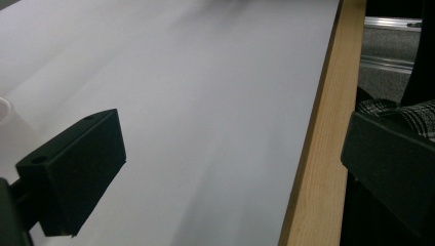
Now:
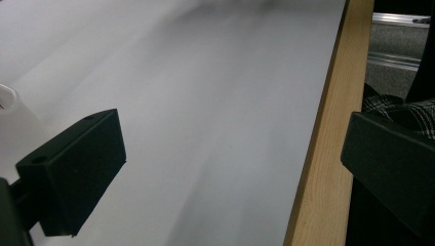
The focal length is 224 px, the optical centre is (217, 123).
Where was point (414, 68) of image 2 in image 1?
[409, 71]
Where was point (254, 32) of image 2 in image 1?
[248, 39]
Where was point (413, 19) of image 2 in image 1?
[408, 24]
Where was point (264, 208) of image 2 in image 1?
[257, 215]
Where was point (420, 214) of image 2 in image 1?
on the gripper
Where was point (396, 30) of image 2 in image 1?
[391, 34]
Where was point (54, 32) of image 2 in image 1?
[51, 41]
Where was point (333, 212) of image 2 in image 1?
[327, 218]
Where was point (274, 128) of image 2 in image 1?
[267, 135]
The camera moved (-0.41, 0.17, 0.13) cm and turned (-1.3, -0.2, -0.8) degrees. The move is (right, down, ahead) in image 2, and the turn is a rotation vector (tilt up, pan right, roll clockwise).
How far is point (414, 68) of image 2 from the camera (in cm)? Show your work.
Match in image 1: (409, 71)
Lens distortion: small
With the camera's turn undone = (409, 71) rotated by (1.3, 0.2, 0.8) degrees = (412, 68)
Disparity in x = 412 − 414 = -2 px, too small to triangulate
Depth ≈ 100.3 cm
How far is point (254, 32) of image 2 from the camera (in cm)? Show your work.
Match in image 1: (248, 39)
Lens distortion: small
With the camera's turn undone = (248, 39) rotated by (1.3, 0.2, 0.8) degrees = (250, 34)
Disparity in x = 250 − 254 = -4 px, too small to triangulate
Depth ≈ 24.4 cm
